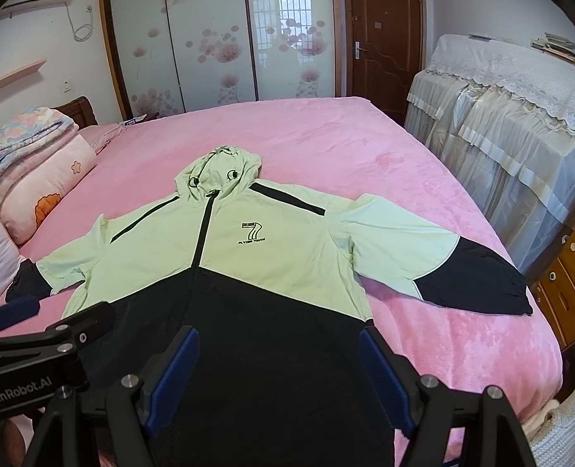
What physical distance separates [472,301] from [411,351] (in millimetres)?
149

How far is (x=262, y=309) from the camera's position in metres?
0.340

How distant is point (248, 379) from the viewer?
0.866ft

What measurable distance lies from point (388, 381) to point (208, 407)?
255 mm

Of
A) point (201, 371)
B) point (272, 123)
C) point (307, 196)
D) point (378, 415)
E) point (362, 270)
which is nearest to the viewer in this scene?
point (378, 415)

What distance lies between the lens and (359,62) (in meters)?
2.219

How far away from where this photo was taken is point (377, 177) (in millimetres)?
614

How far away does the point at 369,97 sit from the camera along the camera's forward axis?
2.494 m

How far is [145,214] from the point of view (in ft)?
1.793

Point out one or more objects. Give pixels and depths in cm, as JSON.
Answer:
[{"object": "jacket", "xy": [269, 292], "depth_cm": 36.4}, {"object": "pink bed", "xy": [361, 142], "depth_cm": 80.4}]

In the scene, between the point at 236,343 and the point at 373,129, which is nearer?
the point at 236,343

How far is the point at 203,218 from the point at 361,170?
16.54 inches

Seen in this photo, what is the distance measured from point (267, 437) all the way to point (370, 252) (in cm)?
30.1

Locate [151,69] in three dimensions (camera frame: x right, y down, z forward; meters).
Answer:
(-1.225, -1.577, 1.735)

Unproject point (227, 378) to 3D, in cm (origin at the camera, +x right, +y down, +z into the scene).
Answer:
(-7.3, 17.5, 26.4)

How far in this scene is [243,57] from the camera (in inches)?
69.03

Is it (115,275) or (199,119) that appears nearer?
(115,275)

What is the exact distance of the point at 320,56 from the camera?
1748mm
